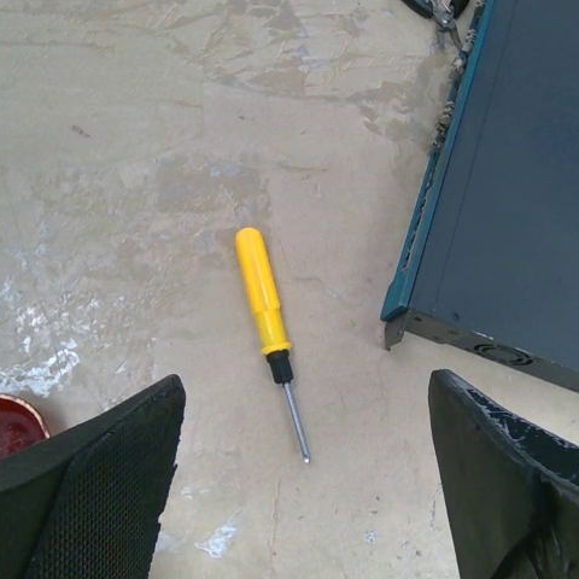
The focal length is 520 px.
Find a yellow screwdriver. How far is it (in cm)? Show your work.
Location: (252, 256)
Opposite edges: (245, 228), (305, 462)
Size in pixels = sqrt((305 - 245)^2 + (462 - 228)^2) = 242 px
True size: about 14.6 cm
Distance from the camera = focal length * true size / size in pixels = 520 * 14.6 / 242 = 31.4 cm
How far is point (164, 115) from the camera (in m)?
0.349
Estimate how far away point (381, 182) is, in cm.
37.1
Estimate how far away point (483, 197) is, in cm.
33.5
